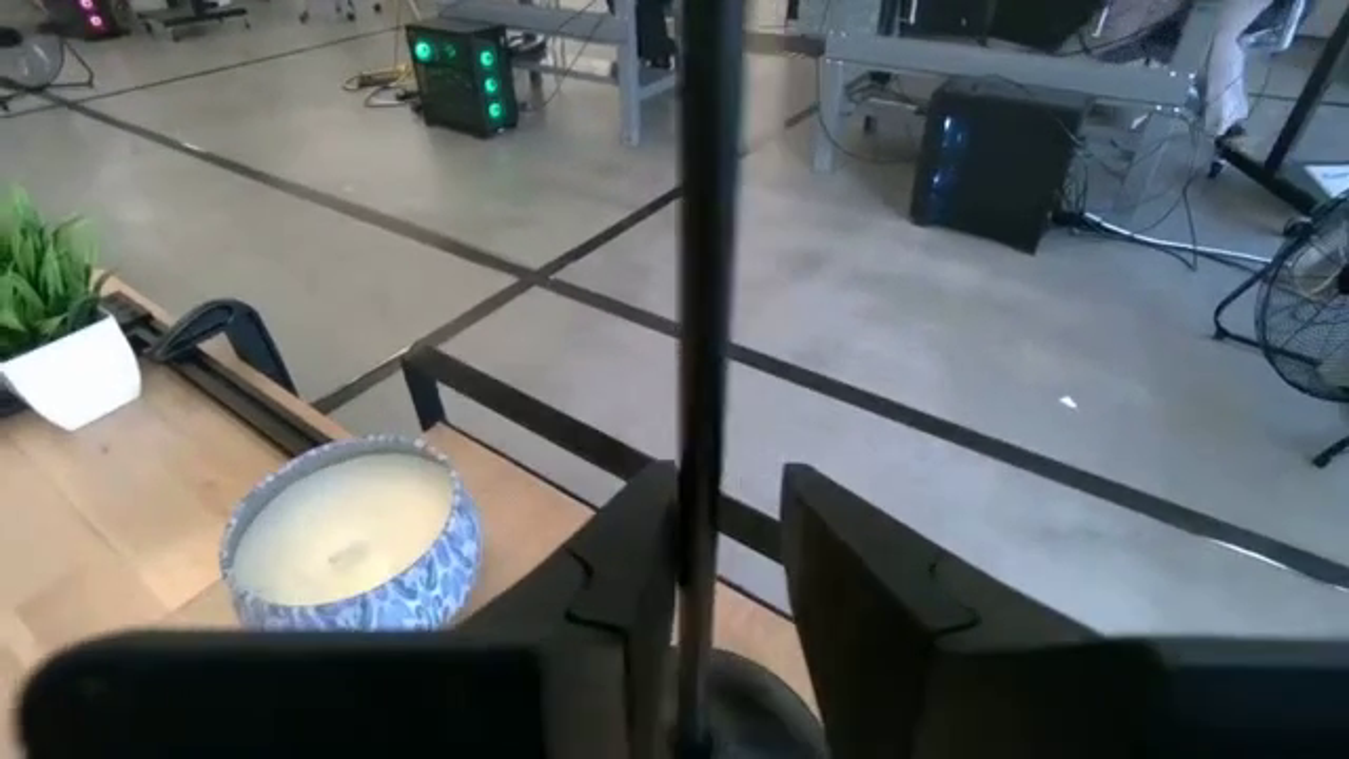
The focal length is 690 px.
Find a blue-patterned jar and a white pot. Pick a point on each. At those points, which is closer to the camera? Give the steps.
Blue-patterned jar: at (346, 536), depth ≈ 17.5 cm
White pot: at (81, 374), depth ≈ 46.1 cm
Compare the depths: 17.5 < 46.1
Closer to the camera: blue-patterned jar
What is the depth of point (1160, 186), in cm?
259.4
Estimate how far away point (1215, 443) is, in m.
1.599
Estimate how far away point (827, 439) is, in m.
1.647
